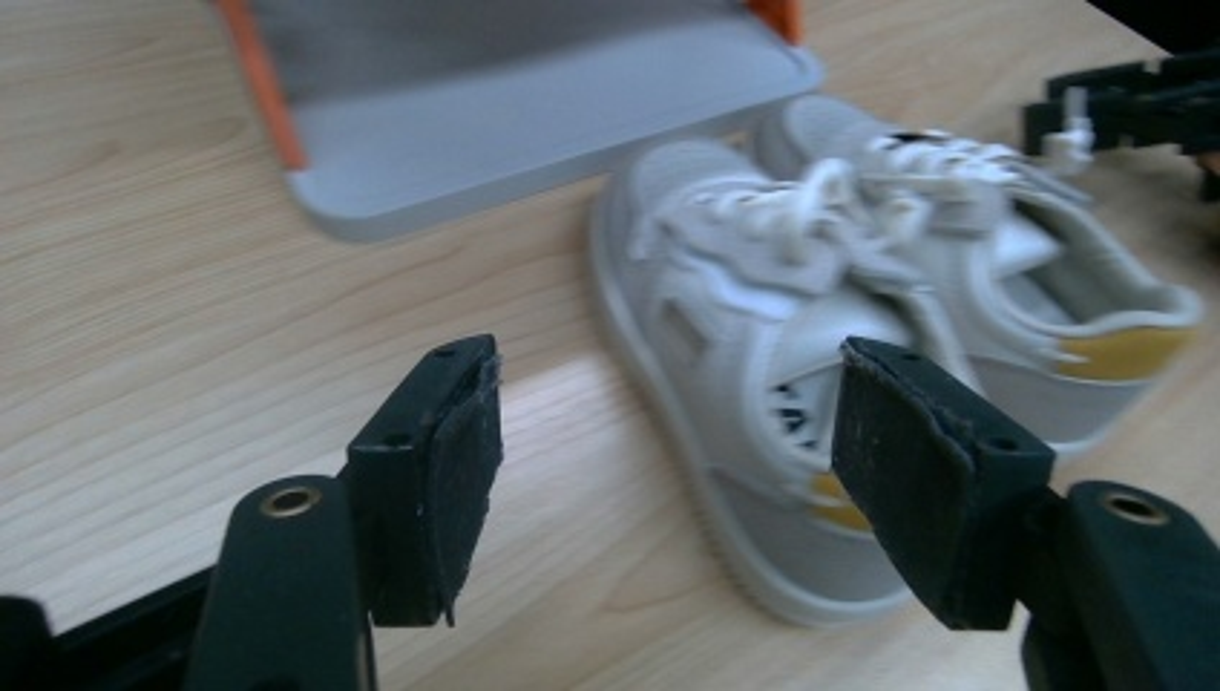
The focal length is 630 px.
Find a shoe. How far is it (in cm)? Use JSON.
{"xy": [1100, 338], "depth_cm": 16.0}
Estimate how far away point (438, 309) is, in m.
0.207
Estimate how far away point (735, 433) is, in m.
0.144
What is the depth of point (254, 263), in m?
0.206
